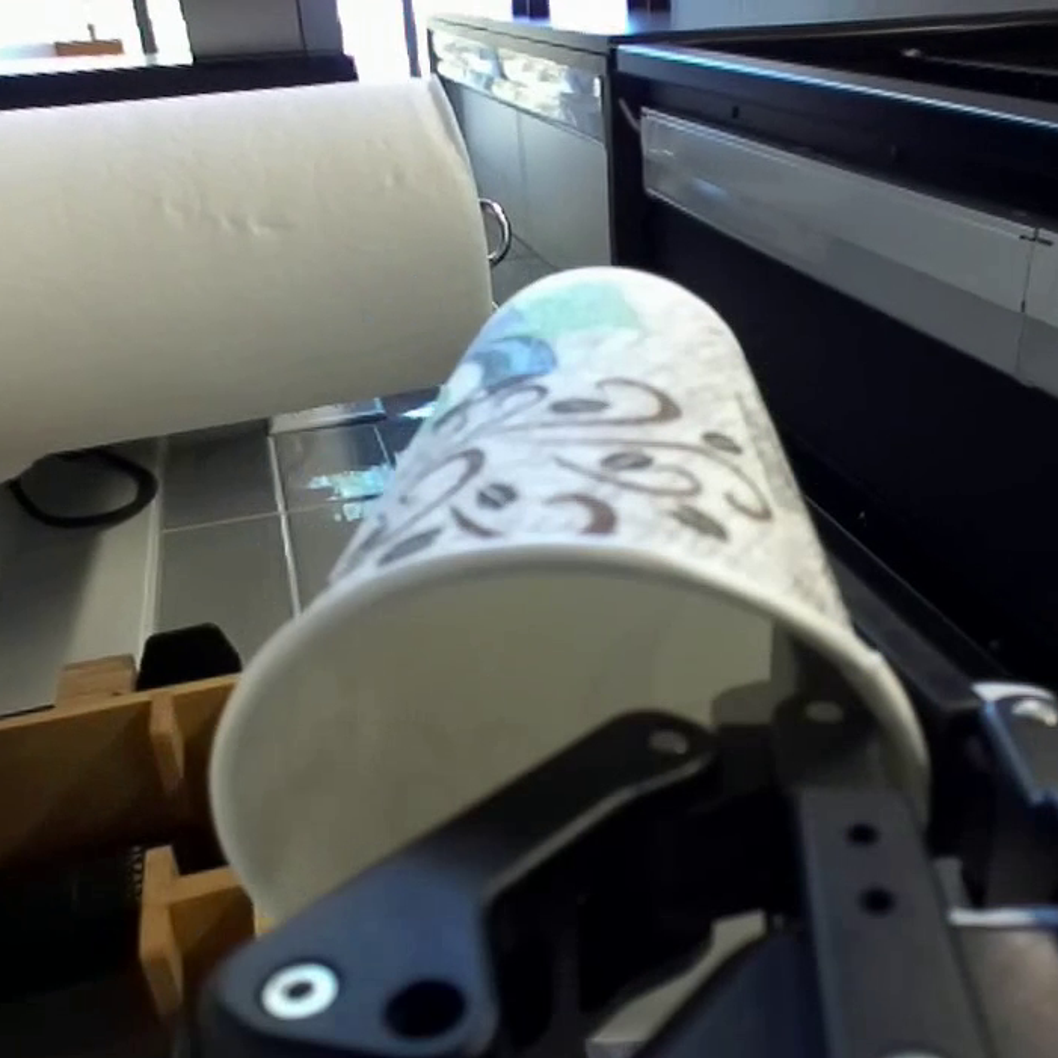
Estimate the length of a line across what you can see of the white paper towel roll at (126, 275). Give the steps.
Actual span ≈ 14.2 cm
Edge pixels: (109, 105), (143, 437)
Apparent span = √((143 − 109)² + (437 − 105)²) = 334 px
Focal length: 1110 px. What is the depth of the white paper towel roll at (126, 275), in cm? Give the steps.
Distance = focal length × actual span ÷ apparent span = 1110 × 14.2 ÷ 334 = 47.2 cm
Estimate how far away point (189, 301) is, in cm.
46.5
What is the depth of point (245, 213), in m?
0.466
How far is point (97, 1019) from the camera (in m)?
0.418
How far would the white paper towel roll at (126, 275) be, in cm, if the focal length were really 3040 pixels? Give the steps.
Distance = focal length × actual span ÷ apparent span = 3040 × 14.2 ÷ 334 = 129.2 cm
